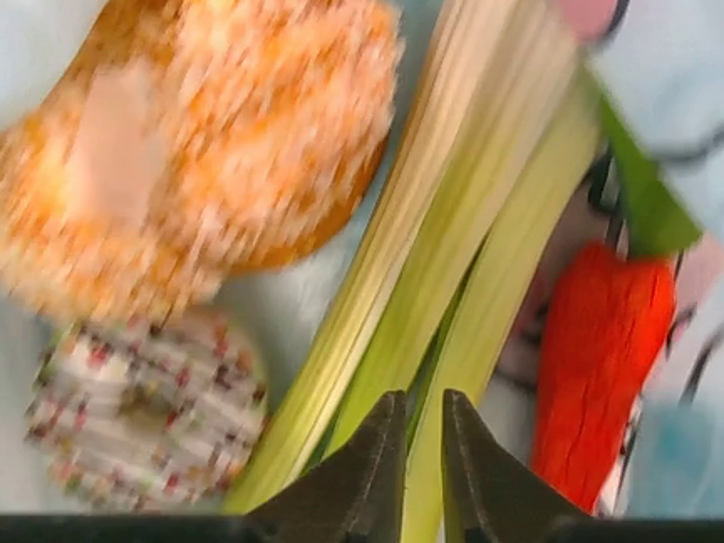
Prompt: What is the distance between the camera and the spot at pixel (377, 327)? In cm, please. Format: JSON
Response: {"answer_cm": 19.0}

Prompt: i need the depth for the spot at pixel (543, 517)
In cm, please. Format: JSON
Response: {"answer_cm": 7.5}

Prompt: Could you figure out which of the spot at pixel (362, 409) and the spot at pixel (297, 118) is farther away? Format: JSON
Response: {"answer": "spot at pixel (362, 409)"}

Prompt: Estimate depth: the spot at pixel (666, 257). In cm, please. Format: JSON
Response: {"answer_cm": 19.8}

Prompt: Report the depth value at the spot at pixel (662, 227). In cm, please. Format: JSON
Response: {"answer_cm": 20.0}

